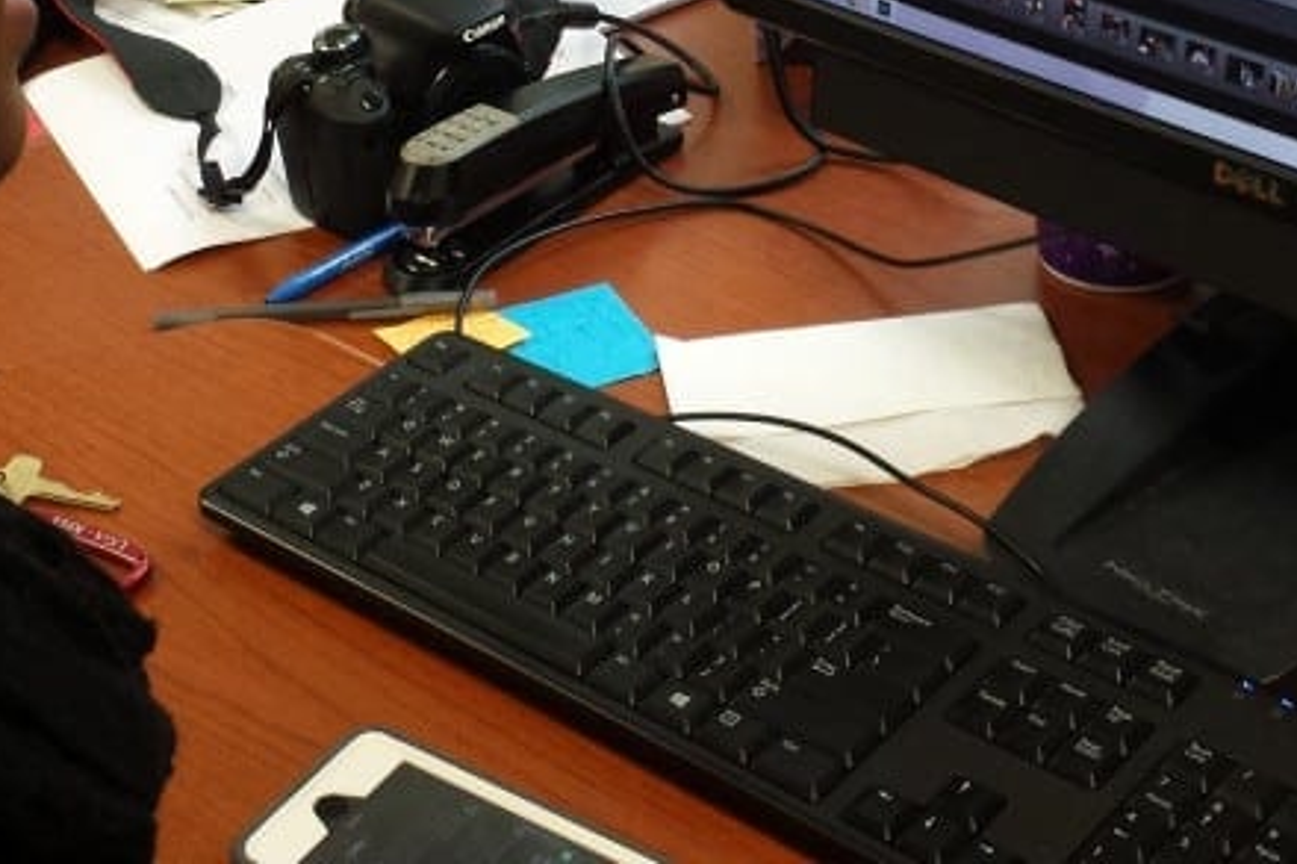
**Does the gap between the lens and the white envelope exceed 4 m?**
nope

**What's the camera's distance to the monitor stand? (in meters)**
1.50

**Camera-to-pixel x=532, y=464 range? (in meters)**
1.52

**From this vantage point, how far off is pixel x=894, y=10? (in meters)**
1.60

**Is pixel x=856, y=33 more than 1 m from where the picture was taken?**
yep

